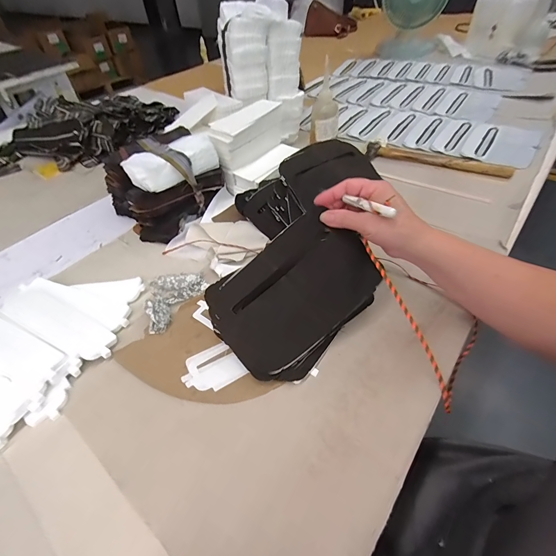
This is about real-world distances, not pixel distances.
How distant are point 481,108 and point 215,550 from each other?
1084mm

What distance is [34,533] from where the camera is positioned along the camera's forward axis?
11.15 inches

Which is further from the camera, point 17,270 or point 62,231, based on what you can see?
point 62,231

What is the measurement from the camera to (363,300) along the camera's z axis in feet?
1.233

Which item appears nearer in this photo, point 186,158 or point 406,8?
point 186,158

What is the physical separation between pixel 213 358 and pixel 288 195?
281 millimetres

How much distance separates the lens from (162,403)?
1.175 feet

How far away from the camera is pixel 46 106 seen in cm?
93.4

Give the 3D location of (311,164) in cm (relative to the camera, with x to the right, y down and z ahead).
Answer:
(5.5, -19.0, 53.4)

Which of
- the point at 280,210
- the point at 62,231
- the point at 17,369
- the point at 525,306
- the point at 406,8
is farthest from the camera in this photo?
the point at 406,8

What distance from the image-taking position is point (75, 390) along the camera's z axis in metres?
0.378

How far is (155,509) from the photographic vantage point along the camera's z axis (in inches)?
11.37

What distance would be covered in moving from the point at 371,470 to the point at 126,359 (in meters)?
0.305

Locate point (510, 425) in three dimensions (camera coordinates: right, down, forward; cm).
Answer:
(82.9, 52.7, 114.4)

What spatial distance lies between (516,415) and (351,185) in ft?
4.040

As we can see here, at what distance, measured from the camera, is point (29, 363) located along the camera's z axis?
0.373 meters

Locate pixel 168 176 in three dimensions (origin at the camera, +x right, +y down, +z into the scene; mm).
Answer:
(-181, -167, 529)

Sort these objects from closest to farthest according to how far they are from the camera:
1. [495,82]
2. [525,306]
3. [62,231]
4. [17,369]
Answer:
[525,306] → [17,369] → [62,231] → [495,82]

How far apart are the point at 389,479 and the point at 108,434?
0.283 meters

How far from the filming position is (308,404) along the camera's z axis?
1.121 ft

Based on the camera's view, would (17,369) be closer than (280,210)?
Yes

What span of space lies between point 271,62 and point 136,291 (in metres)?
0.536

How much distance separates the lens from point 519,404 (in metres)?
1.139
